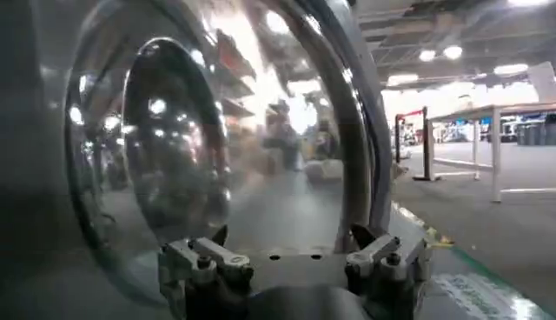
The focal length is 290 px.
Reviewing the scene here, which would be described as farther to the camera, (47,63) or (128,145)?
(128,145)

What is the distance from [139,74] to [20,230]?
10.33 inches

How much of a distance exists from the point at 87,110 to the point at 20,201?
0.113 m

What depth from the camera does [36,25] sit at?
0.272 meters

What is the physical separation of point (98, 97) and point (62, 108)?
0.054 metres

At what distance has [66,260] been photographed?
298 millimetres

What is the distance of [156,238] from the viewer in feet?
1.379

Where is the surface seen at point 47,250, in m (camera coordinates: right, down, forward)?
(-0.232, 0.087, 0.285)

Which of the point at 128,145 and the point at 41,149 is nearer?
the point at 41,149

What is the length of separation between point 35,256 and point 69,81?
0.179m

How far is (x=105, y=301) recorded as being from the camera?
33.5cm

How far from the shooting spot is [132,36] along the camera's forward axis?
41.8cm

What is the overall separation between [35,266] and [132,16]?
13.60 inches

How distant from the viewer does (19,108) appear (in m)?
0.267

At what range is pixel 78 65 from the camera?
0.313 metres

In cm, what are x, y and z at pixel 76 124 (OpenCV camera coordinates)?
(-22.0, -4.2, 31.0)

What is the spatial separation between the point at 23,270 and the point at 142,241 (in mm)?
131

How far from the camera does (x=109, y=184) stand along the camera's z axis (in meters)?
0.352

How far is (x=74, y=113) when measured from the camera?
1.007 feet

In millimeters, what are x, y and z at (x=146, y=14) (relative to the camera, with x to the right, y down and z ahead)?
(-211, -238, 454)

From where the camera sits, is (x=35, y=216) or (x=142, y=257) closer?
(x=35, y=216)
